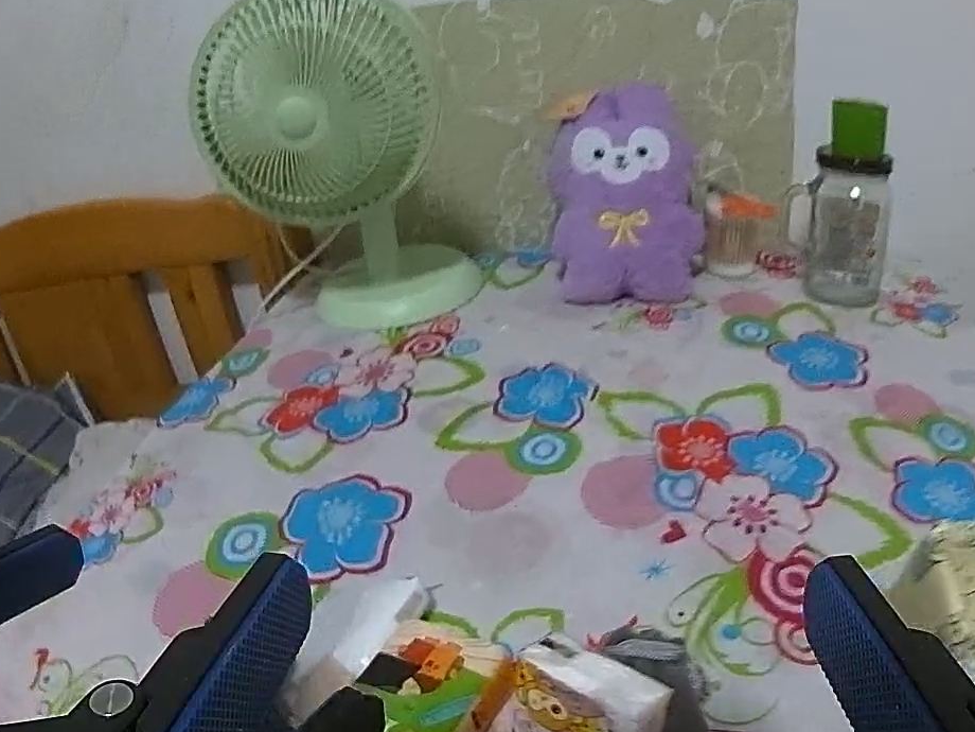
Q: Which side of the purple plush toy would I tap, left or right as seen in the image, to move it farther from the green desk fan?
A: left
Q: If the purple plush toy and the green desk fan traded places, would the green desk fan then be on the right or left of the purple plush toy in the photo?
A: right
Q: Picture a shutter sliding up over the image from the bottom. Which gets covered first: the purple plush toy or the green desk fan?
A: the purple plush toy
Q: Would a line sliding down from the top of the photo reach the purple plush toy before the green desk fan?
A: no
